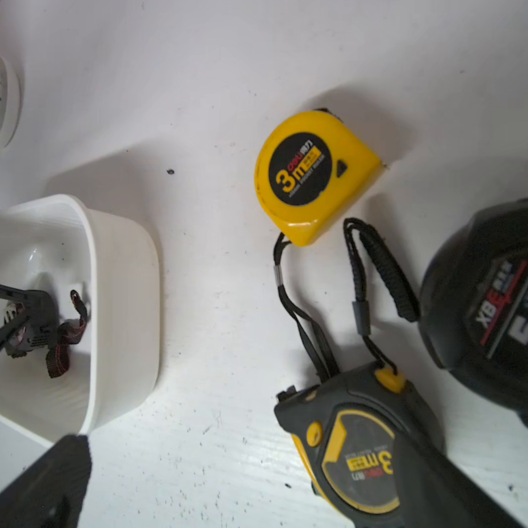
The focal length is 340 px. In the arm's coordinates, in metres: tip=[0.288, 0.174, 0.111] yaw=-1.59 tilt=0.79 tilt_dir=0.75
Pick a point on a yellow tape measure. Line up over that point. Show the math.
Yellow tape measure: at (318, 167)
Going straight down, the gripper lands at: (330, 388)
Offset right in the image ≈ -0.006 m
Offset up in the image ≈ 0.099 m
Image right, in the arm's axes = (cos(yaw), sin(yaw)) = (cos(-1.59), sin(-1.59)) = (-0.019, -1.000)
Image up, in the arm's axes = (-sin(yaw), cos(yaw)) = (1.000, -0.019)
Move = offset right × image right + offset up × image up = -0.006 × (-0.019, -1.000) + 0.099 × (1.000, -0.019) = (0.099, 0.004) m
Target = tip + move = (0.288, 0.174) + (0.099, 0.004) = (0.387, 0.178) m
Distance to move = √(0.099² + 0.004²) = 0.099 m
Lined up before the move (within 0.02 m)? 0.099 ≥ 0.02, so no
